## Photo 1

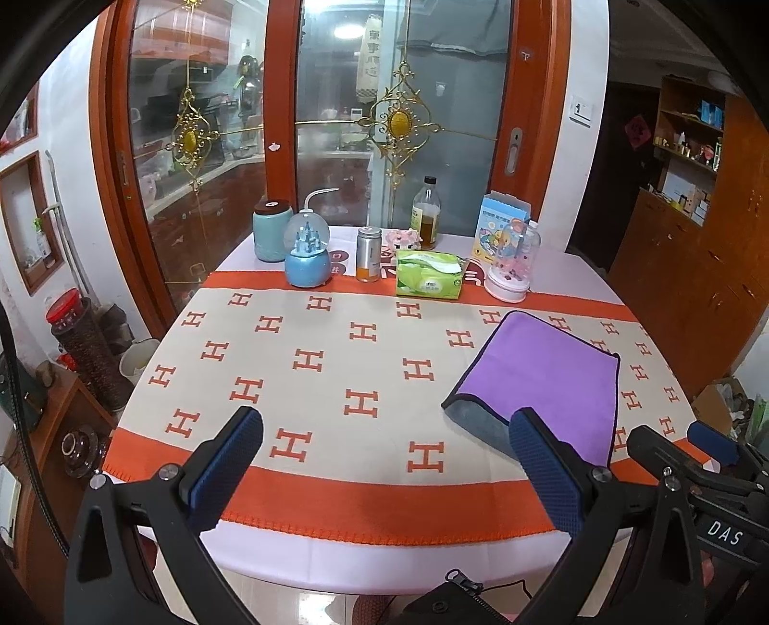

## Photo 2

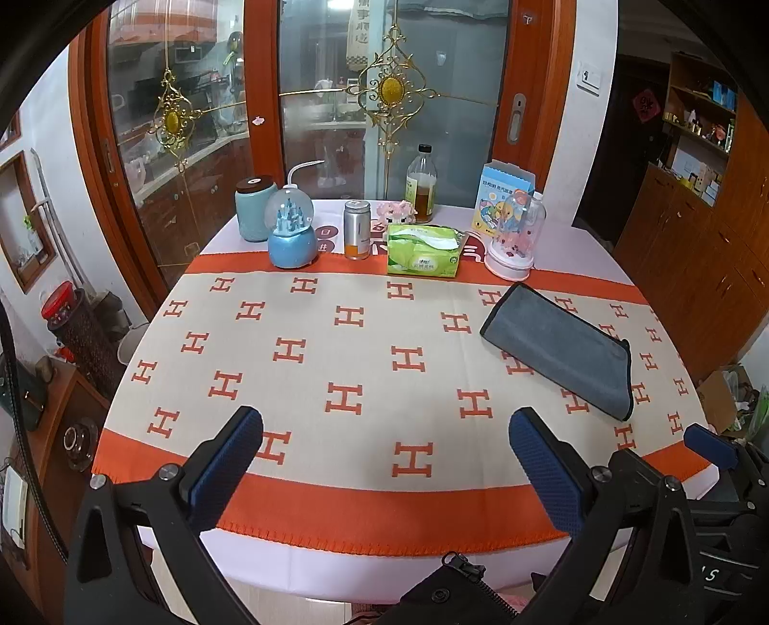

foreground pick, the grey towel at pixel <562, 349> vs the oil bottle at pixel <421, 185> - the grey towel
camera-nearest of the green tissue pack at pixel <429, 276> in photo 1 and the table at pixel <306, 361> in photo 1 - the table
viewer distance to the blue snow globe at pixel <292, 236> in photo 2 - 52 centimetres
